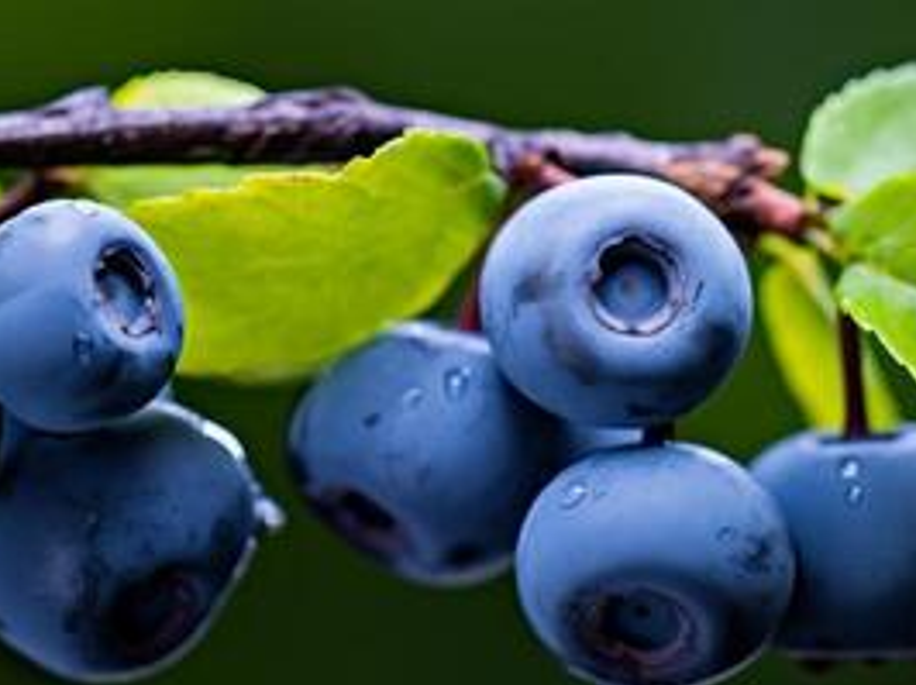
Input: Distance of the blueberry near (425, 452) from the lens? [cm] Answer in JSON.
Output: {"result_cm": 17.5}
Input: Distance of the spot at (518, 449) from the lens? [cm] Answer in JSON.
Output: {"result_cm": 17.5}
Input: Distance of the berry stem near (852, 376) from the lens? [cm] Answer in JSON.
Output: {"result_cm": 18.7}
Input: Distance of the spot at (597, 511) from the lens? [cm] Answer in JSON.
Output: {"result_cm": 16.6}
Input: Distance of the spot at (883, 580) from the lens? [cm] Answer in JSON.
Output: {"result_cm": 17.6}
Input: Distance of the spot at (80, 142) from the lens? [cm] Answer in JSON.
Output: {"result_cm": 17.6}
